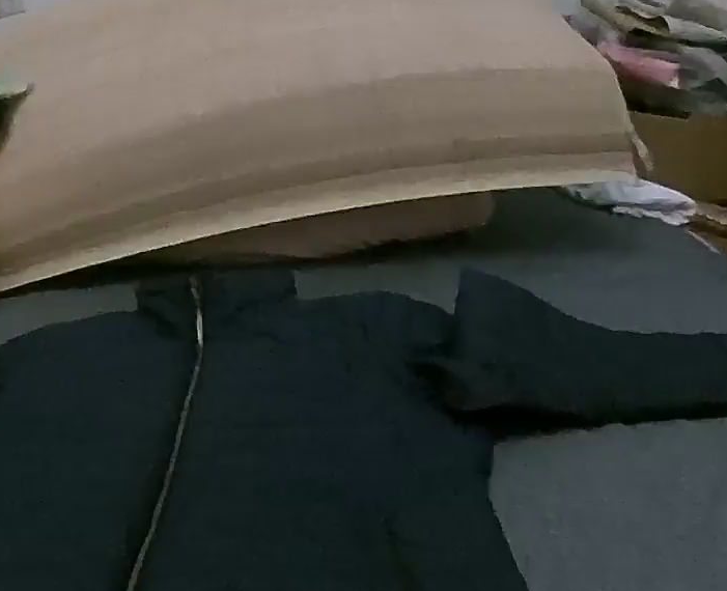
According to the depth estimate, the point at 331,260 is 87.7 cm from the camera.
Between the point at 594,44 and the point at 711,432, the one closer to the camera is the point at 711,432.
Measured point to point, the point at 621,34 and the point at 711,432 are 125.8 cm apart.
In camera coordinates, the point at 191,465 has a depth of 41.9 cm.
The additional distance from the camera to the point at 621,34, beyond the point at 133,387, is 89.8 cm.
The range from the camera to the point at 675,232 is 104.6 cm.
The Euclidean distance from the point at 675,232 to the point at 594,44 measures 72.4 cm.
